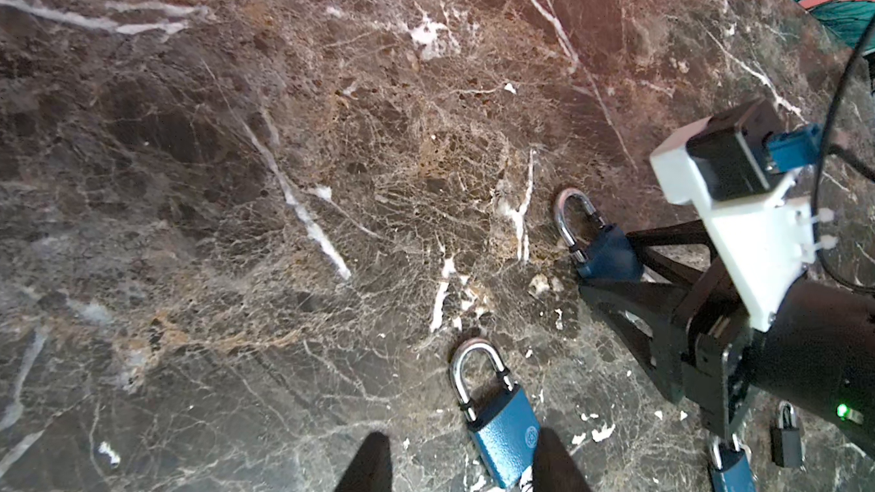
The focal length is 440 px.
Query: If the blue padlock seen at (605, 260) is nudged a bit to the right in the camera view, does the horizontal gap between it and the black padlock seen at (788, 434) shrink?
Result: yes
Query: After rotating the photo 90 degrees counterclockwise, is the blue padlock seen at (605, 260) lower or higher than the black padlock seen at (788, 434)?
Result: lower
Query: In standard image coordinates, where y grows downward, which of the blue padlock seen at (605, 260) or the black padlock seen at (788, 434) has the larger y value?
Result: the black padlock
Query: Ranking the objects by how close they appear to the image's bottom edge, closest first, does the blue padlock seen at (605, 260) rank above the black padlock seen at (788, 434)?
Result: no
